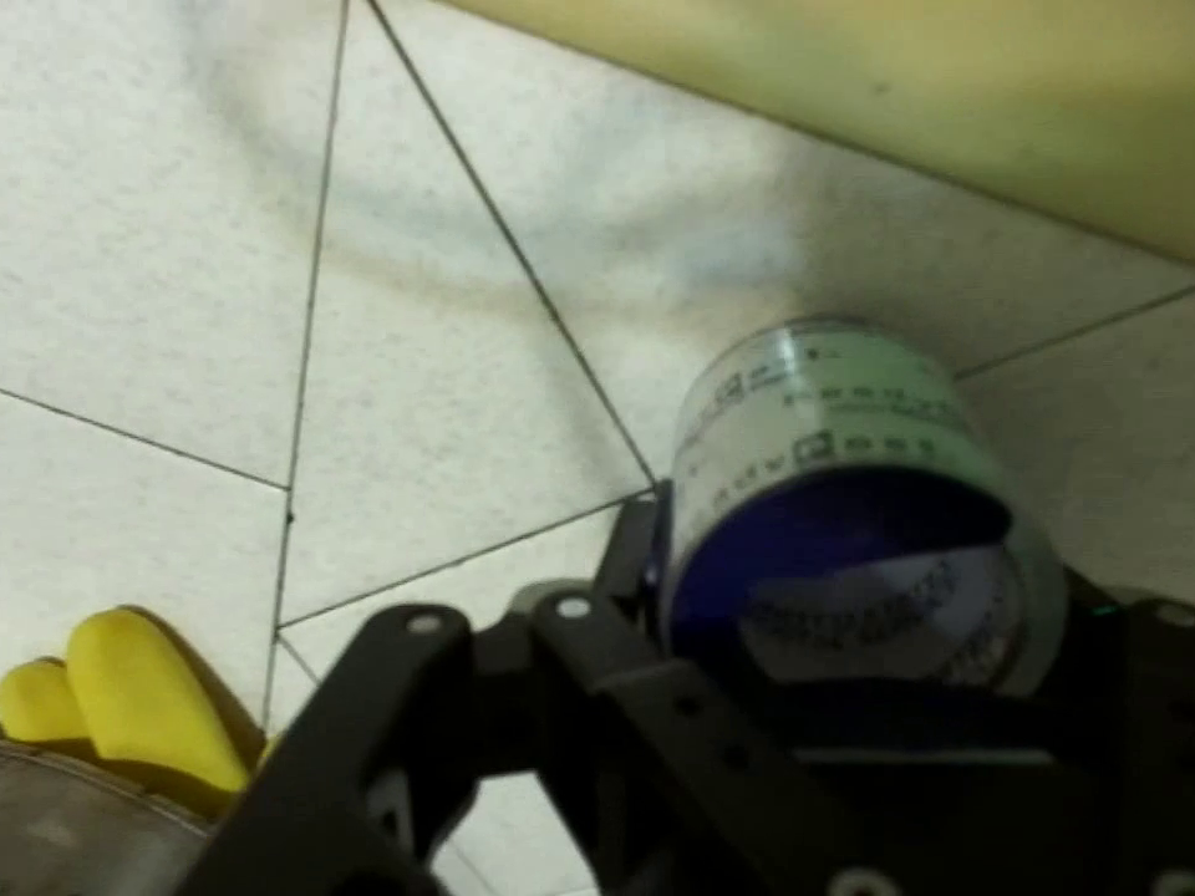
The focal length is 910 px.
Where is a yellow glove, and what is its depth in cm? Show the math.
Position in the image: (130, 707)
Edge pixels: (109, 770), (166, 627)
Size in pixels = sqrt((166 - 109)**2 + (770 - 627)**2) = 154 px
Real size ~ 4.0 cm
Distance from the camera = focal length * real size / size in pixels = 910 * 4.0 / 154 = 23.6 cm
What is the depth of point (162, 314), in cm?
18.5
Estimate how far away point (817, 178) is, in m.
0.152
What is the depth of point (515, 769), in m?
0.120
